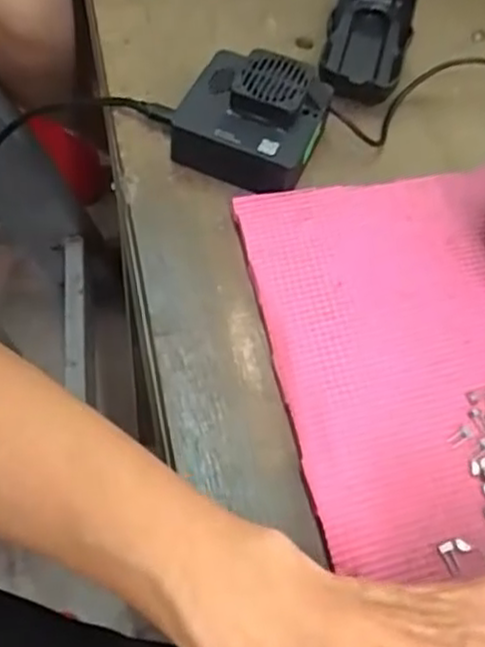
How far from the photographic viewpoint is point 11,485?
0.885 ft

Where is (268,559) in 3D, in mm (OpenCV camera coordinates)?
(9, 81, 257)

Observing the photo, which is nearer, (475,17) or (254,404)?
(254,404)

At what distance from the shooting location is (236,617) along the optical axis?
0.795ft

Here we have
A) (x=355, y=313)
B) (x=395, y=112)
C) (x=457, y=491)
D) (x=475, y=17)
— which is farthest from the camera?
(x=475, y=17)

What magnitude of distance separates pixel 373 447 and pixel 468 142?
0.731ft

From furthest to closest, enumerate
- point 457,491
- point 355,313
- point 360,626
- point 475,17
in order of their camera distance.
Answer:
point 475,17
point 355,313
point 457,491
point 360,626

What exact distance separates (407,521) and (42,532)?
16.1 centimetres

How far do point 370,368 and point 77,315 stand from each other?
0.716 meters

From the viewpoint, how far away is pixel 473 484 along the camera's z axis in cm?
34.5

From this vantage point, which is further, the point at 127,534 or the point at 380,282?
the point at 380,282

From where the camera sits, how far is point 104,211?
1.180m

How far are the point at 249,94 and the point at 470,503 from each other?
24.0 centimetres

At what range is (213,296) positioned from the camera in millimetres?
392

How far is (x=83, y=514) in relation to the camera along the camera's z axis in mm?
265

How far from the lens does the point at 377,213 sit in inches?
16.39

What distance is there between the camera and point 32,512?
0.883ft

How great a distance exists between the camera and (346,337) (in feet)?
1.246

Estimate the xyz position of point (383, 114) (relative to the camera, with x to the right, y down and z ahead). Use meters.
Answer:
(0.091, -0.135, 0.470)

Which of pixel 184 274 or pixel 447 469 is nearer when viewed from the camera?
pixel 447 469

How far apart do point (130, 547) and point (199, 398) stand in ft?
0.377

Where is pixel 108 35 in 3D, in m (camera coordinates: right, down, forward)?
(-0.094, -0.201, 0.498)

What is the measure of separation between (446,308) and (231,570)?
0.204m
